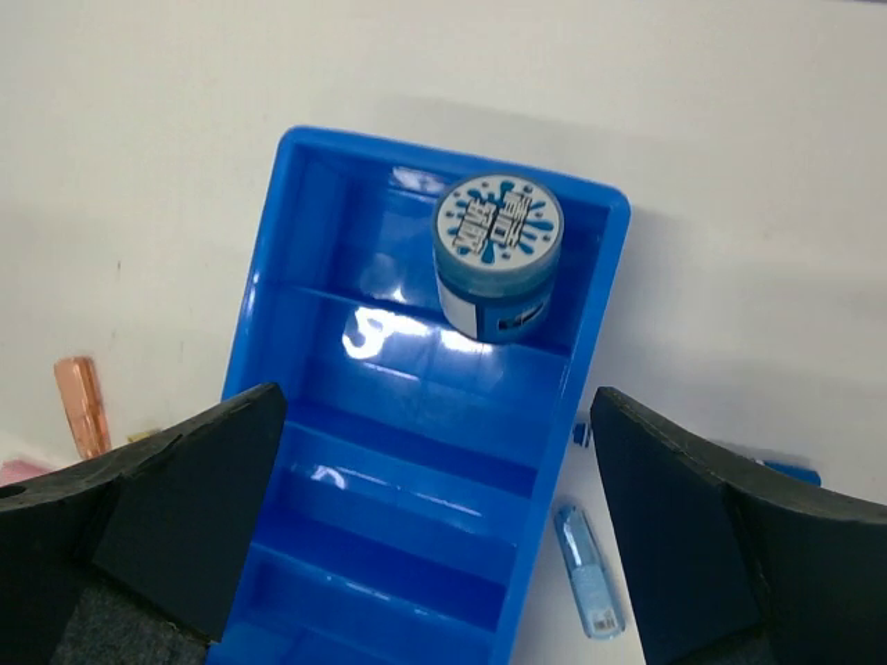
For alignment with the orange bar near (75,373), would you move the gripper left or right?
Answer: left
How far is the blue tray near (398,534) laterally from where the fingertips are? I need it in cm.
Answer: 3.5 cm left
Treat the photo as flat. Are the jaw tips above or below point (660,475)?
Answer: above
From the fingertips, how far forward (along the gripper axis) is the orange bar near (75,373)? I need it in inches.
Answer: around 6.4 in
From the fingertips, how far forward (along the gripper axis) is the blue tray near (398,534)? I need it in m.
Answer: around 0.053 m
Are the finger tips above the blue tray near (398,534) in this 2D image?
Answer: yes
